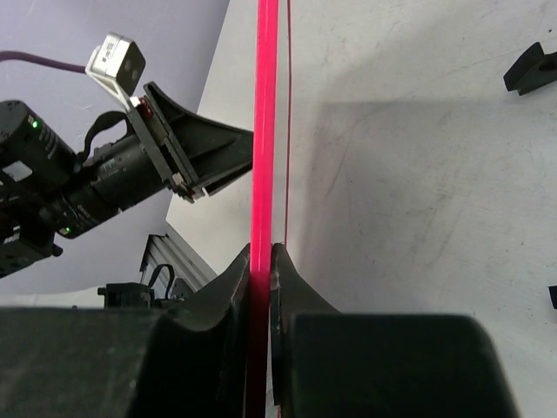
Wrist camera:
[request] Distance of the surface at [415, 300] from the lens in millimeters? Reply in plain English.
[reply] The surface at [415, 300] is at a depth of 277 mm.
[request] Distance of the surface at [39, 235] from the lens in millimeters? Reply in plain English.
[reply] The surface at [39, 235] is at a depth of 298 mm.
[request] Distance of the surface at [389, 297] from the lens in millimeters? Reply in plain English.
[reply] The surface at [389, 297] is at a depth of 297 mm.
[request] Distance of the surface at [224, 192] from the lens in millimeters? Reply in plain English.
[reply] The surface at [224, 192] is at a depth of 584 mm.
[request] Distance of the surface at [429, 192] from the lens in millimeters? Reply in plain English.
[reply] The surface at [429, 192] is at a depth of 286 mm.
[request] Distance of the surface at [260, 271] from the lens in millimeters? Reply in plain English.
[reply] The surface at [260, 271] is at a depth of 100 mm.
